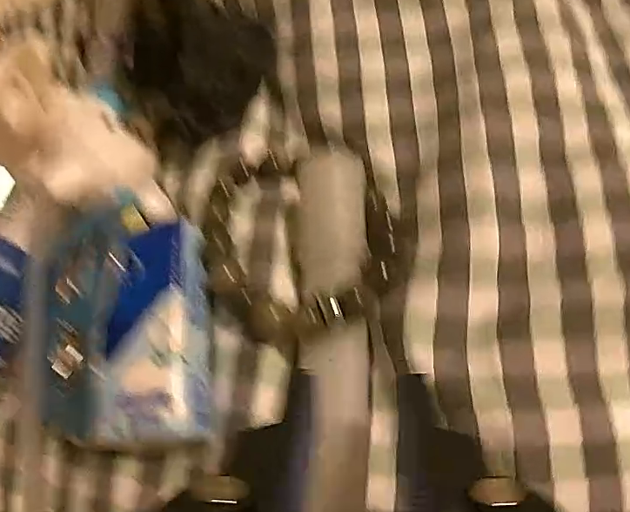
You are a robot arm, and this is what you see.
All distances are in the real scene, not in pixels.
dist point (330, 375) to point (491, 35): 14.1 cm
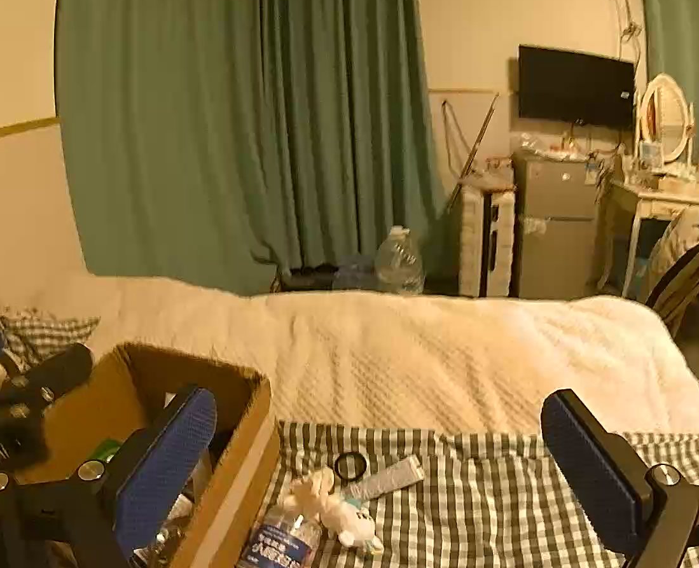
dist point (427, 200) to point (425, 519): 208.2 cm
